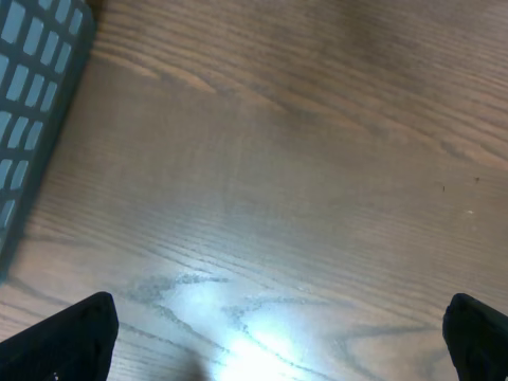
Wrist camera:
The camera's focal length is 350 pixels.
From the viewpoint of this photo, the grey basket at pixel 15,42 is 23.7 cm away.
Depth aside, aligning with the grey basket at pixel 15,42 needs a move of 18.5 cm left and 6.1 cm up.
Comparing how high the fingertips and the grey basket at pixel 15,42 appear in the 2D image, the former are lower.
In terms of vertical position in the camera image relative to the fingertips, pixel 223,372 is further down.
